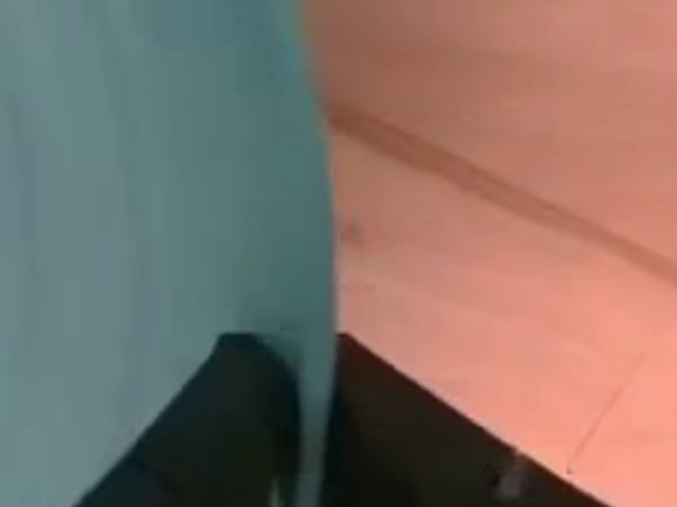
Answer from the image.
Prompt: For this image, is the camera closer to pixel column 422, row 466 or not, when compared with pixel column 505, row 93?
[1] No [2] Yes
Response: [2]

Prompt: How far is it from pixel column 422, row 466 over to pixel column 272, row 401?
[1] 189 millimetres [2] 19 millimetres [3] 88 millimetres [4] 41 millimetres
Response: [2]

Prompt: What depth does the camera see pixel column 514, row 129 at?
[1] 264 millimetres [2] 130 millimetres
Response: [2]

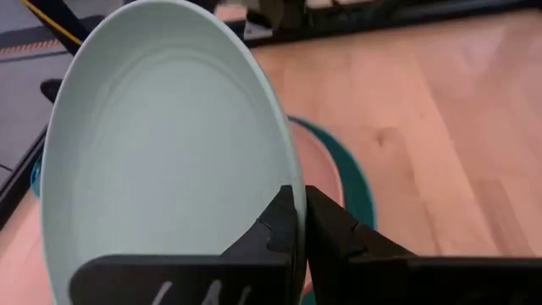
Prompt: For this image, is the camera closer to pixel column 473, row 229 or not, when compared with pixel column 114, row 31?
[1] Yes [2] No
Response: [2]

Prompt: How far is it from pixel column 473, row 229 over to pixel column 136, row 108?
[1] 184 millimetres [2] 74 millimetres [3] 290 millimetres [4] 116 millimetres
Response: [3]

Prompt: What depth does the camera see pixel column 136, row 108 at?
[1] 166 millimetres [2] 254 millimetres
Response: [1]

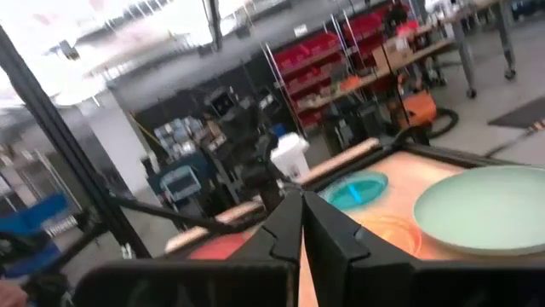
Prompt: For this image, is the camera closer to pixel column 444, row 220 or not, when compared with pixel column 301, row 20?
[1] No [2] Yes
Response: [2]

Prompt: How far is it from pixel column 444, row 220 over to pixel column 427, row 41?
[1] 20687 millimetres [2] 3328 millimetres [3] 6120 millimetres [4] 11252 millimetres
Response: [2]

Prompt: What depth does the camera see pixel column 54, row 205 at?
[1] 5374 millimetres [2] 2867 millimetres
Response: [2]

